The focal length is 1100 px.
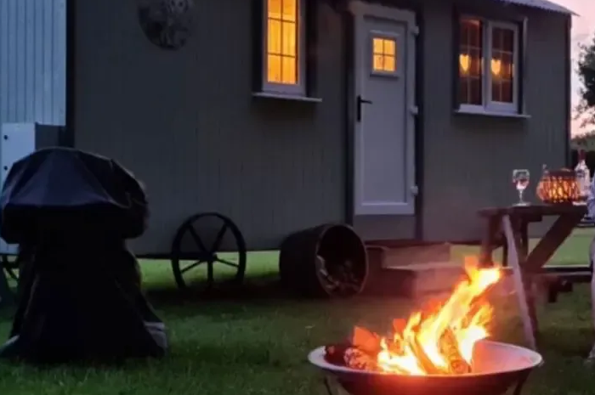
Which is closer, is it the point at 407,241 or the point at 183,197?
the point at 183,197

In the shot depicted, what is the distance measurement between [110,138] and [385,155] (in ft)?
9.09

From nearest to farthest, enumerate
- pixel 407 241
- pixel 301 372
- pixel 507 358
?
pixel 507 358 → pixel 301 372 → pixel 407 241

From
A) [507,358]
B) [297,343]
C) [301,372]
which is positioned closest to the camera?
[507,358]

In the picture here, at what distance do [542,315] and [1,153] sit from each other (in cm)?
394

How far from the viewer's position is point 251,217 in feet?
28.2

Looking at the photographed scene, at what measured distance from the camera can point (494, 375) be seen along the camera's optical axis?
258 centimetres

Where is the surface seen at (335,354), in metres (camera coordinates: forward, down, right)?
(2.88, 0.41, 0.10)

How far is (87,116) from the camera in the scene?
24.6 feet

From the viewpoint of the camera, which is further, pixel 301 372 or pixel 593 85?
pixel 593 85

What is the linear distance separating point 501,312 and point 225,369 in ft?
9.98

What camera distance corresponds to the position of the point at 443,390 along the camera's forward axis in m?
2.59

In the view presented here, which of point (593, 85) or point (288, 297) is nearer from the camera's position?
point (288, 297)

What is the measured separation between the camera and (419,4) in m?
9.62

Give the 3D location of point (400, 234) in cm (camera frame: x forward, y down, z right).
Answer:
(957, 32, 90)

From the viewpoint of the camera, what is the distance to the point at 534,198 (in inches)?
417

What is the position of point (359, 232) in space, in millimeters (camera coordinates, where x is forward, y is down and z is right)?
(9332, 296, 523)

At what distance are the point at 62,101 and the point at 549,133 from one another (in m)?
5.50

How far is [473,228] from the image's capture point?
1023cm

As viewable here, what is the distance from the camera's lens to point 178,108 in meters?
8.06

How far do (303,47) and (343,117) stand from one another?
2.30 ft

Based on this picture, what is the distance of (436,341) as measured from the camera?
9.46 ft

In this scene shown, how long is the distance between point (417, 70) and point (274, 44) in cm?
153
